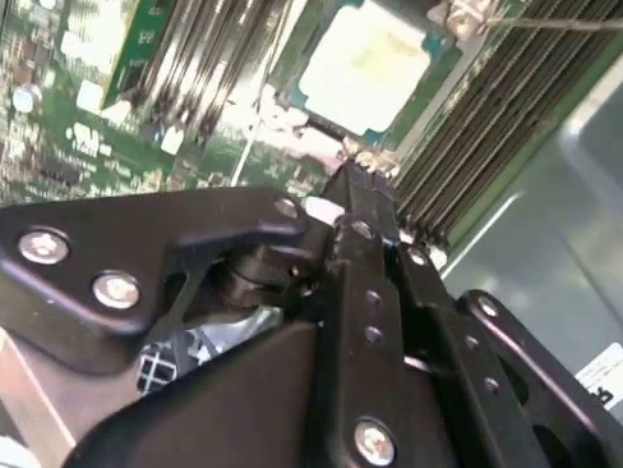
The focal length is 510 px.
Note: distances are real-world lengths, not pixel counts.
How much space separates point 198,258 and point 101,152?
0.163 meters

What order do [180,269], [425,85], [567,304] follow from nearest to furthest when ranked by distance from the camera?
1. [180,269]
2. [567,304]
3. [425,85]

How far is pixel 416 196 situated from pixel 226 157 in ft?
0.300

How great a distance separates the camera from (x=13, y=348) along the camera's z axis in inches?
2.59

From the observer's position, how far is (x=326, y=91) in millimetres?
207

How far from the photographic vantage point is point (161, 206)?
0.303 ft

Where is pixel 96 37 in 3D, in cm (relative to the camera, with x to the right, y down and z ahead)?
(-8.7, -7.9, 20.4)

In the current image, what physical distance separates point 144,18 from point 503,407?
0.166 meters

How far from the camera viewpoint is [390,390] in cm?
7.2

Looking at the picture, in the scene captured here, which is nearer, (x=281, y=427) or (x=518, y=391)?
(x=281, y=427)

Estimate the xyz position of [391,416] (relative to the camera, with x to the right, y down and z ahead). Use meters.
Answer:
(0.011, 0.024, 0.068)

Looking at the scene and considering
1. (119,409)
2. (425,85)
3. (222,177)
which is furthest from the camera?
(222,177)

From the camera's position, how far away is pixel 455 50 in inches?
8.00

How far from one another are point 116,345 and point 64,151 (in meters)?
0.195

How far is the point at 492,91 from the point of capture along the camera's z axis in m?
0.214

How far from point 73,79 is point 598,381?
0.752ft

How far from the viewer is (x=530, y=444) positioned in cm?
7.5

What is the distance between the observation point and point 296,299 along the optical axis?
0.114 metres

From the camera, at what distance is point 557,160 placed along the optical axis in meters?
0.219

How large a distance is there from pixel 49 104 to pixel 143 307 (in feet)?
0.615

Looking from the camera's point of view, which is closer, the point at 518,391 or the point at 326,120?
the point at 518,391

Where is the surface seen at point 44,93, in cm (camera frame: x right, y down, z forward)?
(-11.5, -6.0, 21.7)

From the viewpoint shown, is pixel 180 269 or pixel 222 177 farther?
pixel 222 177
